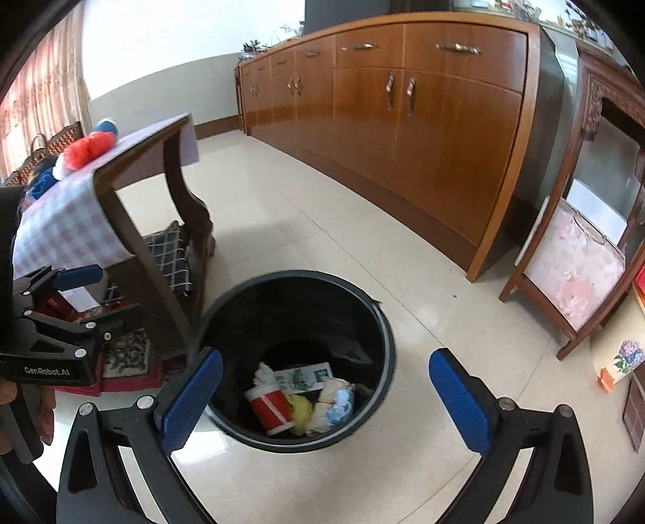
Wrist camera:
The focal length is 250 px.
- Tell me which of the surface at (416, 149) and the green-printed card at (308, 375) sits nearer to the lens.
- The green-printed card at (308, 375).
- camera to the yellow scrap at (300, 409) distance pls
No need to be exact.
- 38 cm.
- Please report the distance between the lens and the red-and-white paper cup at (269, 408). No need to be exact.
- 34 cm.
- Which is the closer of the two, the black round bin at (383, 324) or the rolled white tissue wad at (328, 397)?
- The black round bin.
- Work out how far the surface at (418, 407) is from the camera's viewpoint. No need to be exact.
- 42 cm.
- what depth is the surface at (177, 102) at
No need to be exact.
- 178 cm.
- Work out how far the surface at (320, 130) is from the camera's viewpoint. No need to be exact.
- 104 cm.
